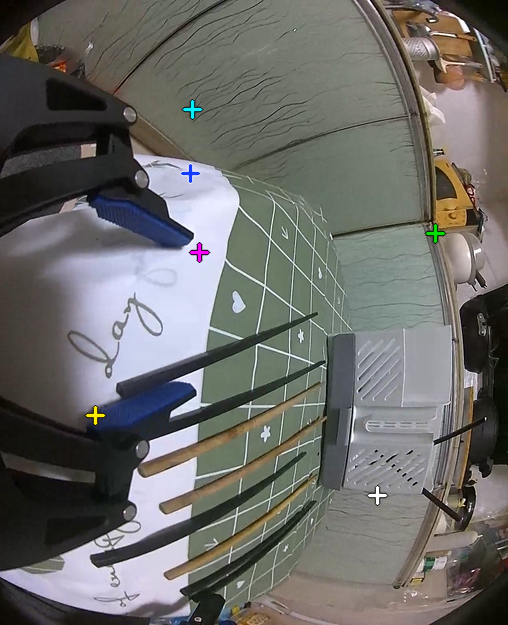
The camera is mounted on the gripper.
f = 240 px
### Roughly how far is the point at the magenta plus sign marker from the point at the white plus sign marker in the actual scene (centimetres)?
That's roughly 78.3 centimetres.

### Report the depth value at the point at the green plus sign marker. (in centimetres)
Roughly 63.7 centimetres from the viewpoint.

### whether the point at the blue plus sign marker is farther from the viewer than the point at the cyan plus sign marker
No.

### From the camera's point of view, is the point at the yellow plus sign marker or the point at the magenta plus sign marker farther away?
The more distant is the point at the magenta plus sign marker.

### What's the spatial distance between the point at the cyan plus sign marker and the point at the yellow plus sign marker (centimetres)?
My estimate is 68.5 centimetres.

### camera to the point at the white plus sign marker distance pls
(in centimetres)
Approximately 47.7 centimetres.

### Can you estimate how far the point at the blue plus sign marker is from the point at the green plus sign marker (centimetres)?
~86.4 centimetres

